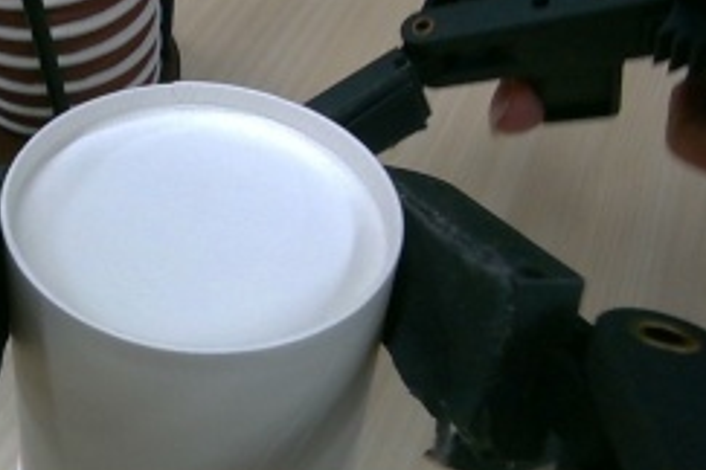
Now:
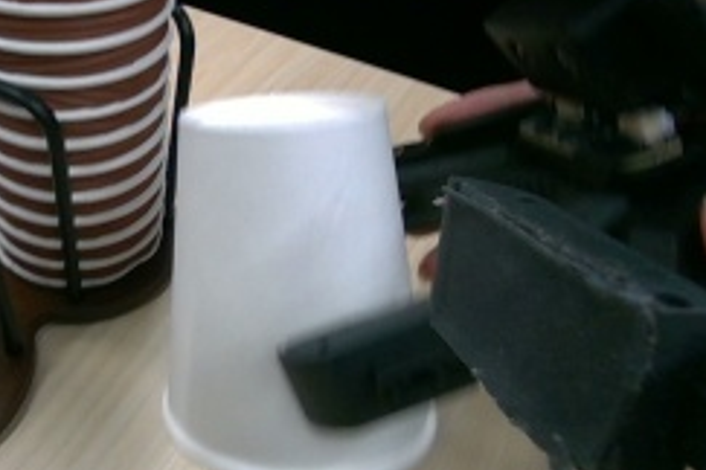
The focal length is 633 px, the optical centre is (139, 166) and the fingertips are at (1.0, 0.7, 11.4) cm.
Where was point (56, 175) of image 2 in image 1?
[29, 7]
